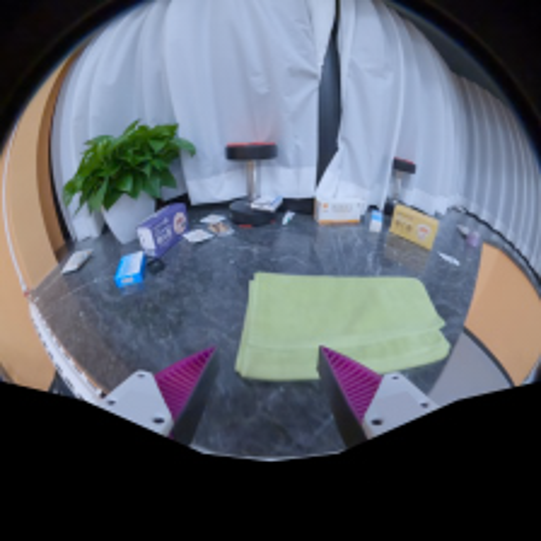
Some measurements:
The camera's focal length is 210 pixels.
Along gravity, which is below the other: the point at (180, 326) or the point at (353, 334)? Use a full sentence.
Of the point at (180, 326) and the point at (353, 334), the point at (180, 326) is lower.
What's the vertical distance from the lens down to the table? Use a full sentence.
The lens's height over the table is 27.6 centimetres.
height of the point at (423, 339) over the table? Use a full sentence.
The point at (423, 339) is 1.8 centimetres above the table.
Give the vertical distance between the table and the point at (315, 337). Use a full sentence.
Relative to the table, the height of the point at (315, 337) is 1.8 centimetres.
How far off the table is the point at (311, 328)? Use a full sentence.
Measured up from the table, the point at (311, 328) is at 1.7 centimetres.
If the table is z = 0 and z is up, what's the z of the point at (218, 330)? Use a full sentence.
Relative to the table, the height of the point at (218, 330) is 0.0 centimetres.
